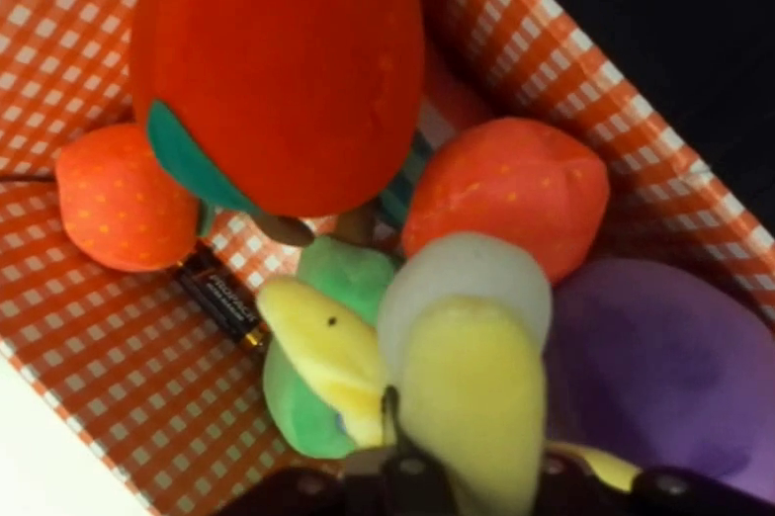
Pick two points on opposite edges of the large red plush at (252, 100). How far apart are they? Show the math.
Actual size ≈ 7.2 cm
Edge pixels: (134, 100), (419, 100)
Apparent size = 419 − 134 = 285 px
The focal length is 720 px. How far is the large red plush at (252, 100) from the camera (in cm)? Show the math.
Distance = focal length × actual size / apparent size = 720 × 7.2 / 285 = 18.2 cm
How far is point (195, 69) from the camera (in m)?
0.17
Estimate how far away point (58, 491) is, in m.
0.36
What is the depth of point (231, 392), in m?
0.29
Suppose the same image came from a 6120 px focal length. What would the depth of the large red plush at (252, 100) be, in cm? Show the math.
Distance = focal length × actual size / apparent size = 6120 × 7.2 / 285 = 154.6 cm
